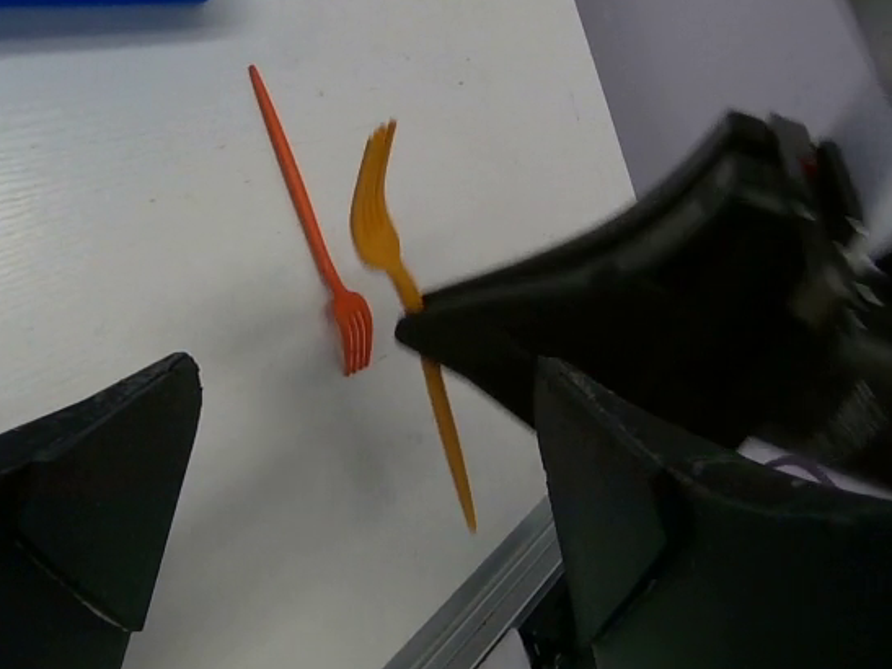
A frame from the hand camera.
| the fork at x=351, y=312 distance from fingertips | 206 mm |
